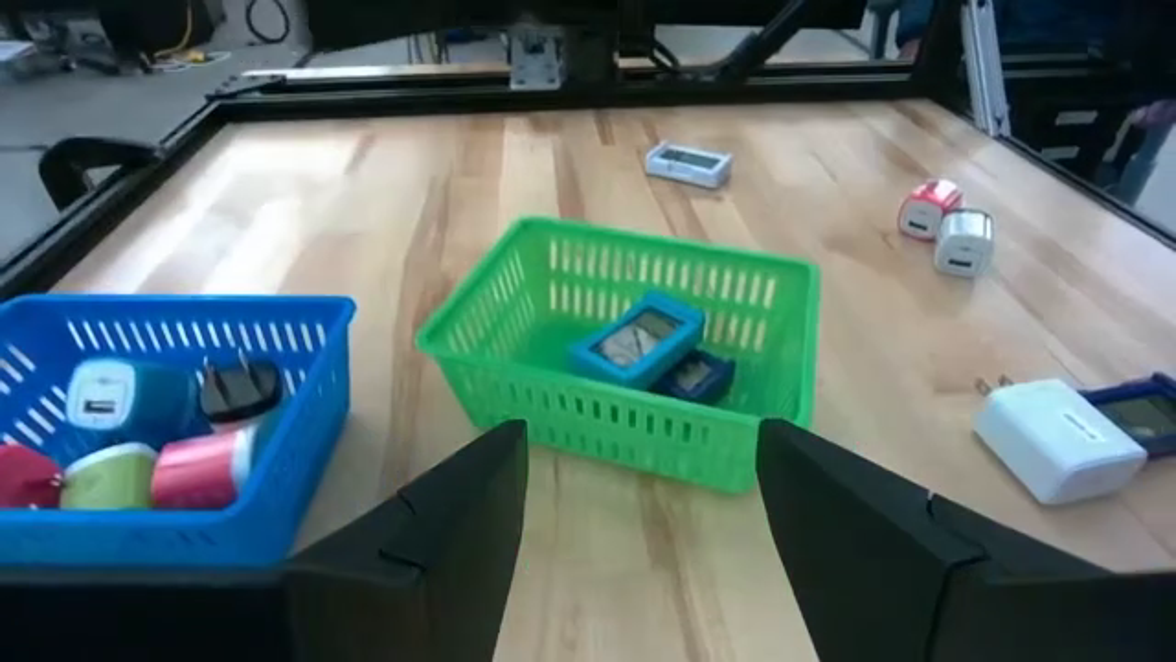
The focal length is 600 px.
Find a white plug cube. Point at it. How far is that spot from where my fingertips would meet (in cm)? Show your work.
Where the fingertips would meet: at (648, 440), depth: about 11.0 cm
White plug cube: at (965, 241), depth: about 35.6 cm
Ahead = object depth - fingertip depth = 35.6 - 11.0 = 24.6 cm
Right of the fingertips: about 21.4 cm
Down from the fingertips: about -7.6 cm
Straight-line distance = sqrt(ahead^2 + right^2 + down^2) = sqrt(24.6^2 + 21.4^2 + (-7.6)^2) = 33.5 cm
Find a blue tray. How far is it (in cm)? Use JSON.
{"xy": [63, 330], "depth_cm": 26.3}
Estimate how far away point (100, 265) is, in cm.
38.1
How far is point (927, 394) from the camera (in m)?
0.288
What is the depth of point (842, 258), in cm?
38.3
